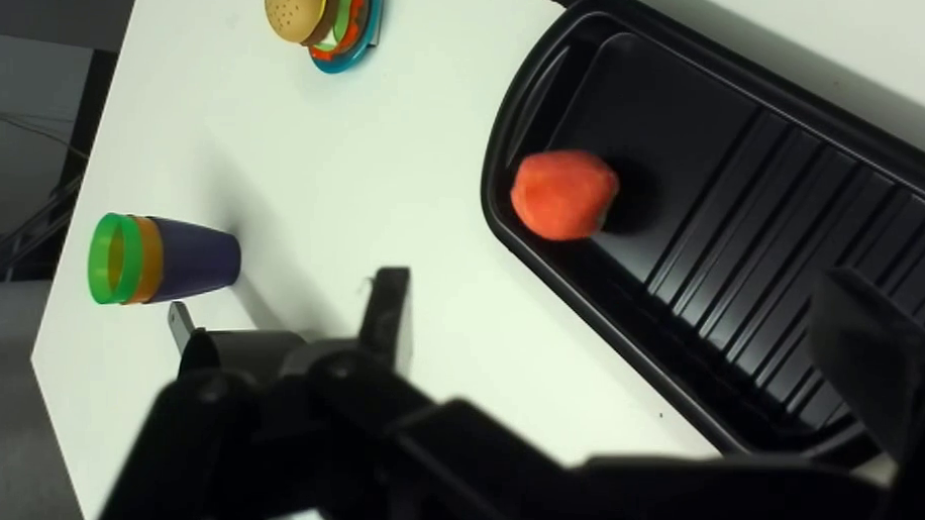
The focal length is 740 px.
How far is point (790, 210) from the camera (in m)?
0.35
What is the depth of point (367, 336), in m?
0.13
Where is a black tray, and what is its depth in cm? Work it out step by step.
Position in the image: (773, 193)
Opposite edges: (652, 384), (806, 93)
Size in pixels = √((806 − 652)² + (384 − 93)²) = 329 px
True size ≈ 15.3 cm
Depth = focal length × true size / size in pixels = 740 × 15.3 / 329 = 34.4 cm
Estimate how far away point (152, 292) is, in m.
0.66
